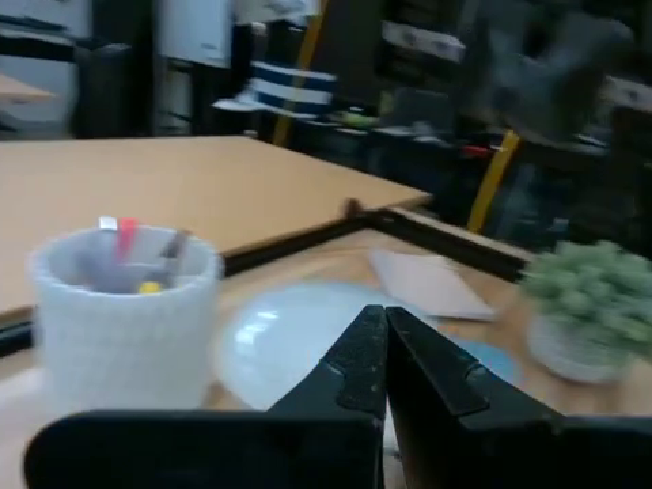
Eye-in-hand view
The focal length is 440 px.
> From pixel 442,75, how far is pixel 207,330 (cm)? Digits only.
22.8
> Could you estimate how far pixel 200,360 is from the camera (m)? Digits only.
0.315
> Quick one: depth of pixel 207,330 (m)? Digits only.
0.314
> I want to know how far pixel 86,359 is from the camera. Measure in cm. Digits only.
27.0
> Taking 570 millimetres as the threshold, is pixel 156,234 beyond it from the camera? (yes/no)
no
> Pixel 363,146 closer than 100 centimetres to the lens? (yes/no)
no
